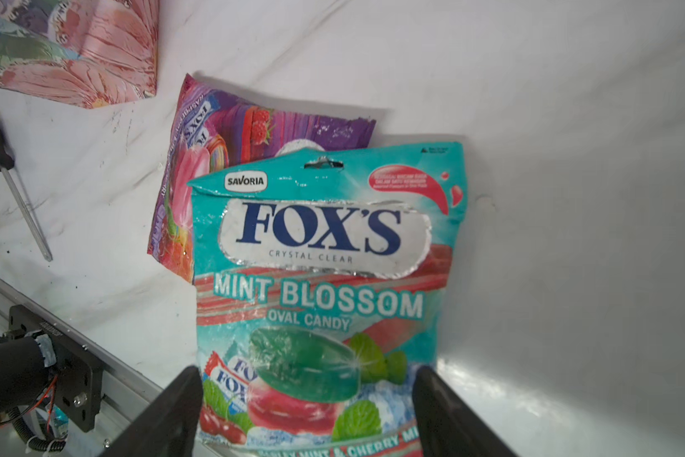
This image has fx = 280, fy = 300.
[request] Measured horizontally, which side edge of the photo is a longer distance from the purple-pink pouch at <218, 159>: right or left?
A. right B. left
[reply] A
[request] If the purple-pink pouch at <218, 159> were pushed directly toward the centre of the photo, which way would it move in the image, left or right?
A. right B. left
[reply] A
